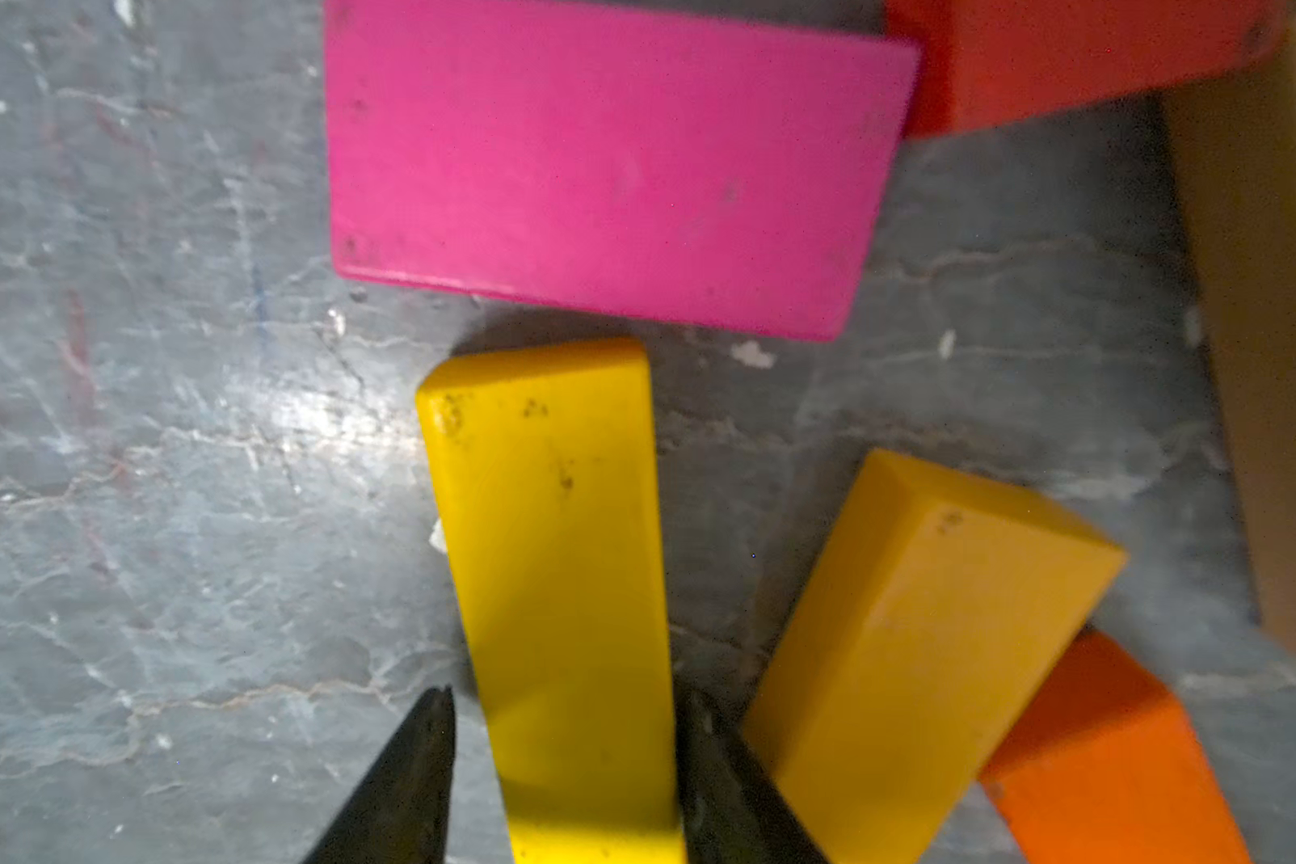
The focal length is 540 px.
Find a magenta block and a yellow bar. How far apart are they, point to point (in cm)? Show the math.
Magenta block: pixel (606, 153), depth ≈ 6.0 cm
Yellow bar: pixel (555, 589), depth ≈ 7.6 cm
Difference in the image plane ≈ 5.1 cm
Depth difference = 7.6 − 6.0 = 1.6 cm
Total distance = √(difference in the image plane² + depth difference²) = √(5.1² + 1.6²) = 5.3 cm
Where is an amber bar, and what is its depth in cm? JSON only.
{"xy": [909, 655], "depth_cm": 7.6}
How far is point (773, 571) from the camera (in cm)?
9.1
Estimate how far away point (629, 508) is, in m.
0.072
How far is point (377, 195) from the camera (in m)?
0.062
